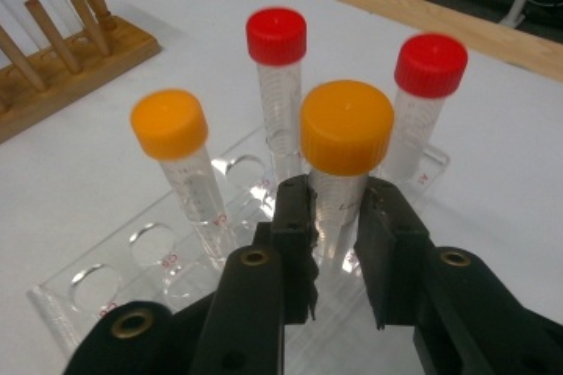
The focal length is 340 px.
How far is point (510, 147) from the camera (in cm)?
24.6
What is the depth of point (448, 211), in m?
0.216
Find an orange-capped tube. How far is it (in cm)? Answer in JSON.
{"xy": [346, 113], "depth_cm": 5.9}
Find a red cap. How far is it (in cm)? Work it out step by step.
Position in the image: (276, 25)
Opposite edges: (247, 36), (305, 36)
Apparent size = 305 - 247 = 58 px
Actual size ≈ 1.9 cm
Distance from the camera = focal length · actual size / apparent size = 340 · 1.9 / 58 = 11.1 cm
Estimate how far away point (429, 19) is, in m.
0.382
